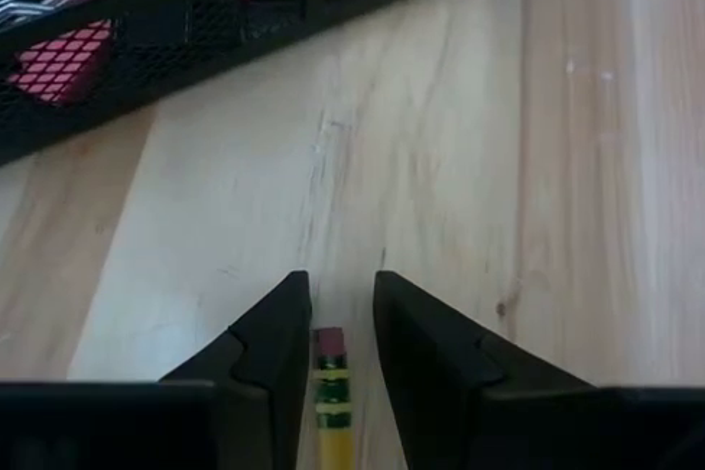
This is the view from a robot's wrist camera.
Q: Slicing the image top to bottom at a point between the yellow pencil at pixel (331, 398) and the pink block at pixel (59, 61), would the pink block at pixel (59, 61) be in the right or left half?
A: left
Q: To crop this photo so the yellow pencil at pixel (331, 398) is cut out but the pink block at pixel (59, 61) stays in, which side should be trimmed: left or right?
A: right
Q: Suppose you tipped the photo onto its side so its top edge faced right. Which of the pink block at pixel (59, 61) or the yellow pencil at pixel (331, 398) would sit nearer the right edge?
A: the pink block
